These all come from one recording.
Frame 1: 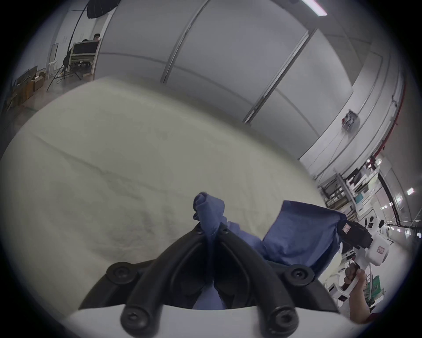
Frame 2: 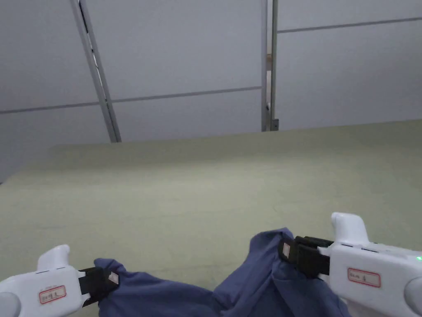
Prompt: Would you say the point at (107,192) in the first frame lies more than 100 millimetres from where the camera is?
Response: yes

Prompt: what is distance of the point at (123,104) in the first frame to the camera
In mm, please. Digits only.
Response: 362

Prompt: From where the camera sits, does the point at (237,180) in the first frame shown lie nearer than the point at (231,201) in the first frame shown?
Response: no

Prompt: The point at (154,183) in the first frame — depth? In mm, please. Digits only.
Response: 253

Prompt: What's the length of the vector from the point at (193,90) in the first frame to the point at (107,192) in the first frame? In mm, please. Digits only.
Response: 1232

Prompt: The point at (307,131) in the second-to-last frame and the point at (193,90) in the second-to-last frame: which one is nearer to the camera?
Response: point at (193,90) in the second-to-last frame

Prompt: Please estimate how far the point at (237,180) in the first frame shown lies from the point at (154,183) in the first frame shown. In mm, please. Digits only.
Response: 257

